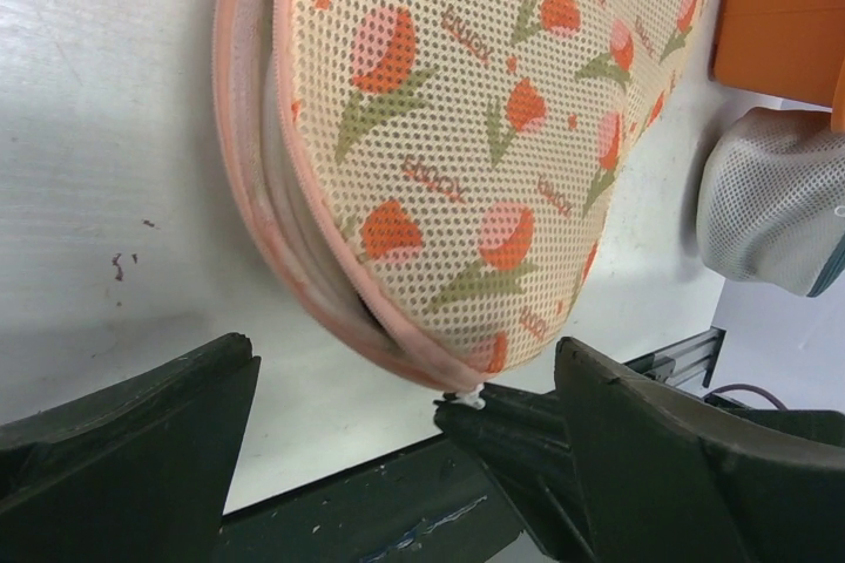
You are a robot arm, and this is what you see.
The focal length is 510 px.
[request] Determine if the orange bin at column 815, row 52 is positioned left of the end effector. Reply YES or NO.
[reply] NO
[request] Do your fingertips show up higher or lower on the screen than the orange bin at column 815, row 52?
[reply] In the picture, the fingertips appear lower than the orange bin at column 815, row 52.
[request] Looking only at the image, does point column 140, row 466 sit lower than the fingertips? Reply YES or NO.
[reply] YES.
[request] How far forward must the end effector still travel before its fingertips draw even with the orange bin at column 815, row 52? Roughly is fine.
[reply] The remaining forward travel before the fingers are even with the orange bin at column 815, row 52 is 0.28m.
